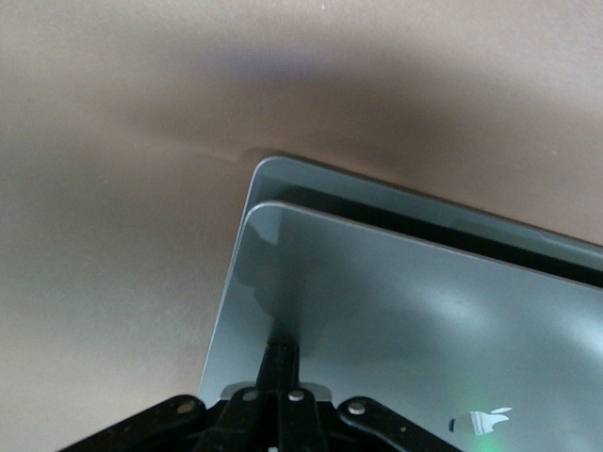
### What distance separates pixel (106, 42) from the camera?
Approx. 11.7 centimetres.

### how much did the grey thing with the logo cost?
i can't tell its price from a photo.

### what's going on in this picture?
a black gripper is over a shiny grey laptop with an apple logo, which is sitting on a plain tan surface.

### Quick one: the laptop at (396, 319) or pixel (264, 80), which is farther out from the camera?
The laptop at (396, 319).

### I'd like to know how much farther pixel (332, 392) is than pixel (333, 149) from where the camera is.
Approx. 4.3 centimetres.

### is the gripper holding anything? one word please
no

